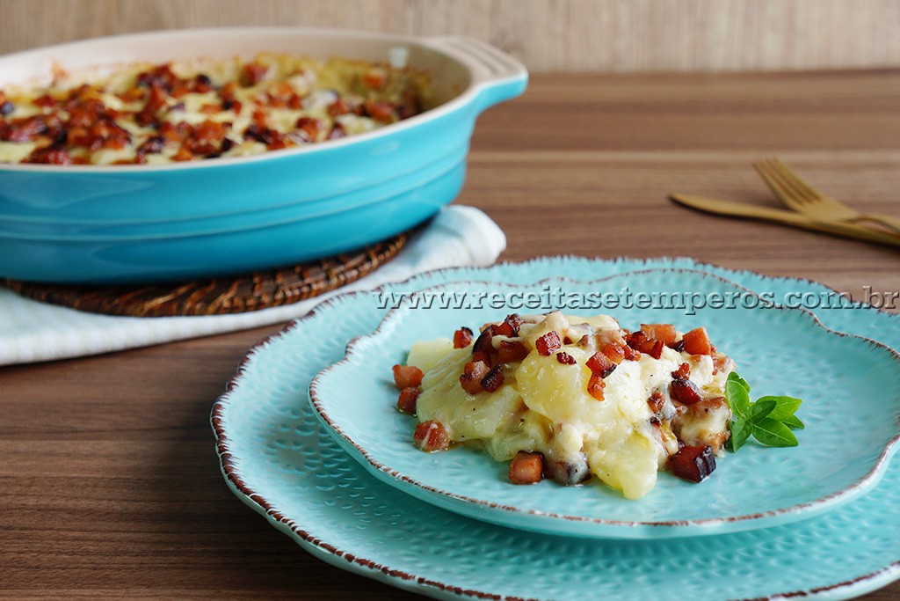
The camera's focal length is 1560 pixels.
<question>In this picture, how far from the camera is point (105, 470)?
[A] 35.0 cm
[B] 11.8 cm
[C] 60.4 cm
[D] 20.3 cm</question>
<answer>[C] 60.4 cm</answer>
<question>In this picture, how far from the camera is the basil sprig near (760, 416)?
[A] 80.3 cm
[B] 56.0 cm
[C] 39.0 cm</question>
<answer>[B] 56.0 cm</answer>
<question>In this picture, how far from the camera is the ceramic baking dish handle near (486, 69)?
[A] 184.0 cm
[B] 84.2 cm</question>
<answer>[B] 84.2 cm</answer>
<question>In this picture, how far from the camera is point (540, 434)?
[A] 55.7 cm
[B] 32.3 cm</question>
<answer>[A] 55.7 cm</answer>
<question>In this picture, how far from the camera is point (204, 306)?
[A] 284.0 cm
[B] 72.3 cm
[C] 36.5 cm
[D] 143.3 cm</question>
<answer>[B] 72.3 cm</answer>
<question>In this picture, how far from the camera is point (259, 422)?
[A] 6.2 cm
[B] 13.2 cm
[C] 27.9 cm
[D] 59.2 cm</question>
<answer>[D] 59.2 cm</answer>
